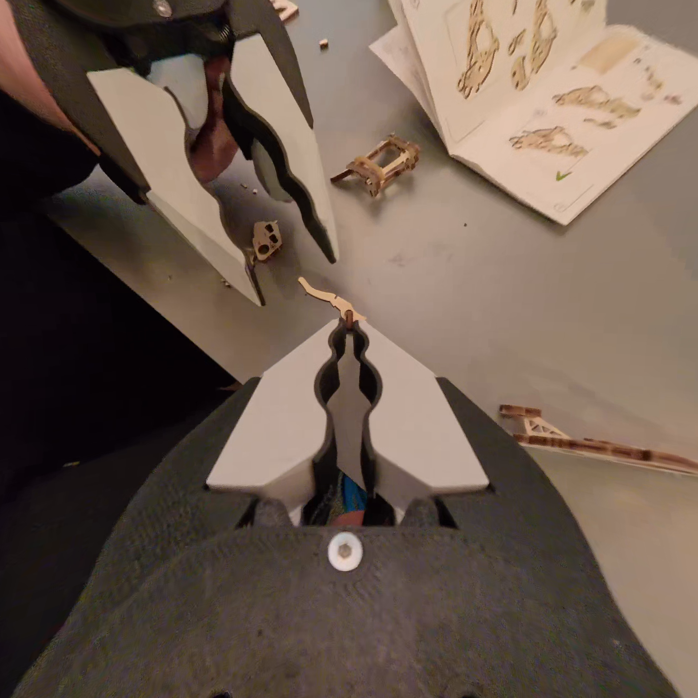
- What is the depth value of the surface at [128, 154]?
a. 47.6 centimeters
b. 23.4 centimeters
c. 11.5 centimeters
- c
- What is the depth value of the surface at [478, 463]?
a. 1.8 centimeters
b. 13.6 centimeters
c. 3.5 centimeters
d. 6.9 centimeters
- d
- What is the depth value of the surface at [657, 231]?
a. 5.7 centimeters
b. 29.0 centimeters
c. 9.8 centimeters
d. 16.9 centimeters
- d
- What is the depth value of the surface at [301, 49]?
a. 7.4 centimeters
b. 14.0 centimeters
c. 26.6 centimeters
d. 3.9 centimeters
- c
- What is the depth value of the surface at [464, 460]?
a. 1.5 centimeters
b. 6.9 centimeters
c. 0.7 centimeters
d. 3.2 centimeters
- b
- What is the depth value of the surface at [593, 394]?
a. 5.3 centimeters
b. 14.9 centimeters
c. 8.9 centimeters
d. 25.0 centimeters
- b
